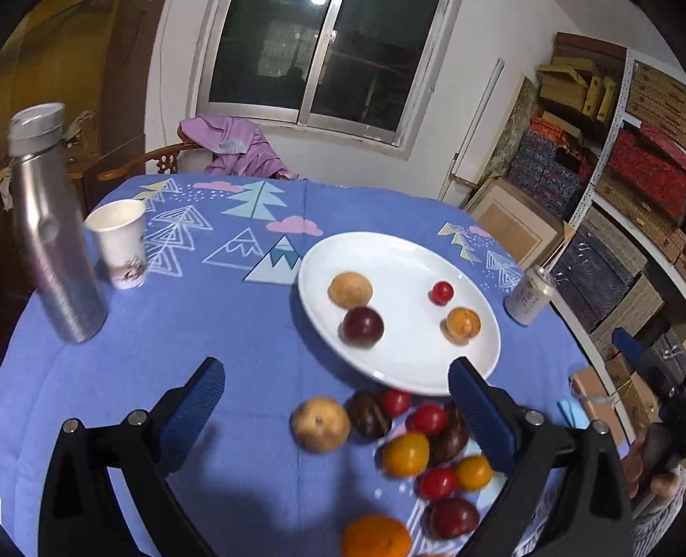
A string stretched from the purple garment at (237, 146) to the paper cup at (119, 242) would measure 83.8 cm.
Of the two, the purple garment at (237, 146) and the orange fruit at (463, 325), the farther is the purple garment.
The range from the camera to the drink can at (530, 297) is 36.7 cm.
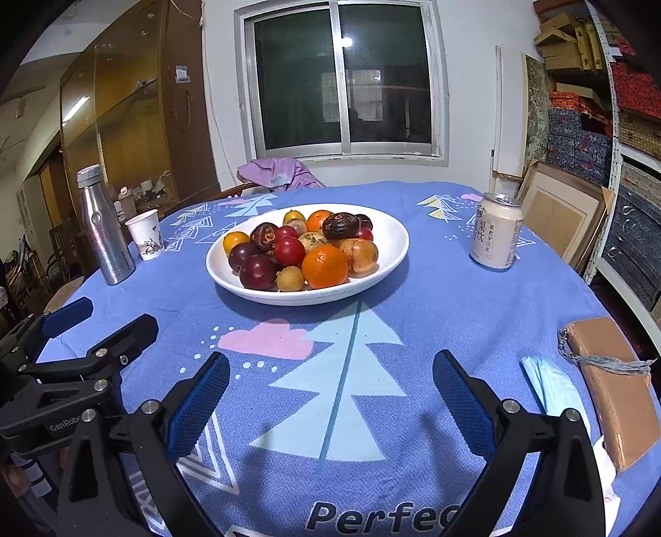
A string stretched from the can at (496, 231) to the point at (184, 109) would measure 146.8 cm.
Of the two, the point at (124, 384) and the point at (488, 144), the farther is the point at (488, 144).
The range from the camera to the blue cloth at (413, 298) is 25.8 cm.
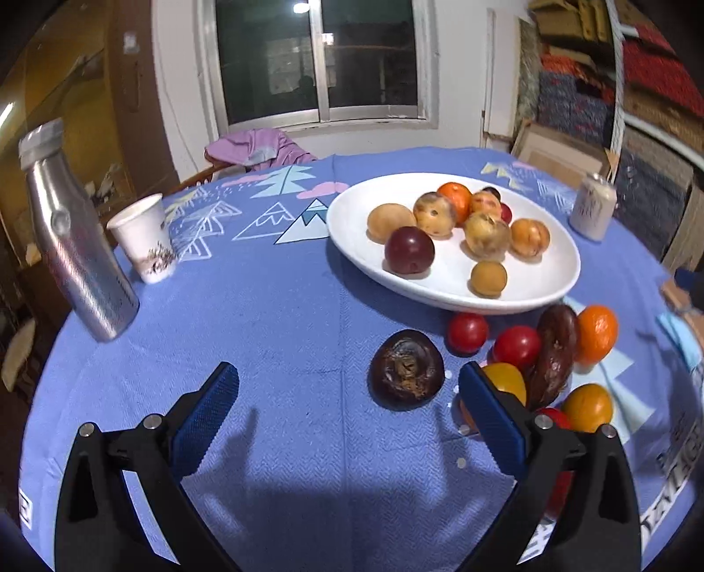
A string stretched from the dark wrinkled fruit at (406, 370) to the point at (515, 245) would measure 17.8 cm.
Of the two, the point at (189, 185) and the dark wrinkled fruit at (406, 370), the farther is the point at (189, 185).
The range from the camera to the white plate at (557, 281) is 18.3 cm.
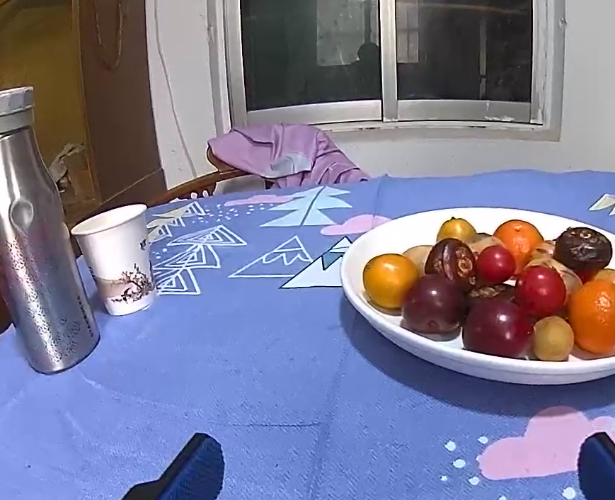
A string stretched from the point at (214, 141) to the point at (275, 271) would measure 90.0 cm.
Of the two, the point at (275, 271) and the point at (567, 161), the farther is the point at (567, 161).
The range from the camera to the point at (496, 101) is 141.1 cm.
